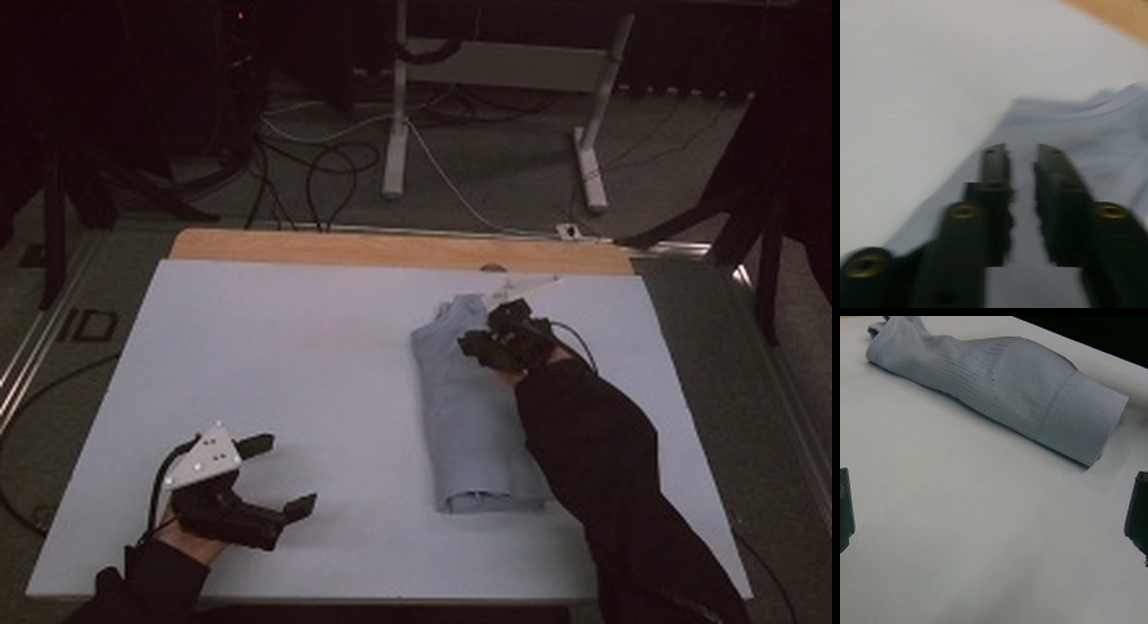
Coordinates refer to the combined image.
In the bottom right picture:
the ribbed cuff at (1083, 417) span across: 0.06 meters.
